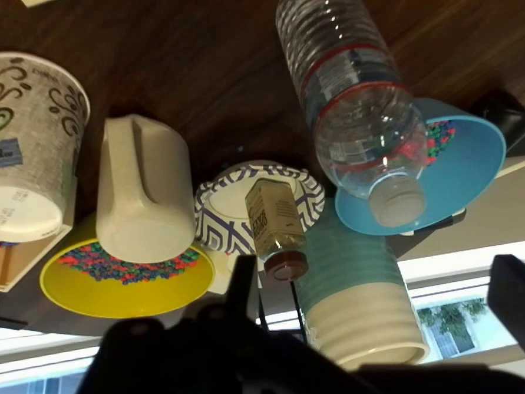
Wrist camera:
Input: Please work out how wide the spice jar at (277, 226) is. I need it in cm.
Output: Somewhere near 5.2 cm.
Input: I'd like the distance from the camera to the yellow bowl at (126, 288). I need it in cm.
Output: I'd say 53.5 cm.
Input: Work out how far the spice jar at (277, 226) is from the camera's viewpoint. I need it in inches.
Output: I'd estimate 16.3 in.
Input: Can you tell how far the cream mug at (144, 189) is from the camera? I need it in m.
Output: I'd estimate 0.345 m.
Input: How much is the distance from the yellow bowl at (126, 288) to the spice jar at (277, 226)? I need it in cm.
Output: My estimate is 24.0 cm.
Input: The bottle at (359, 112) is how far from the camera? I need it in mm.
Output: Looks like 247 mm.
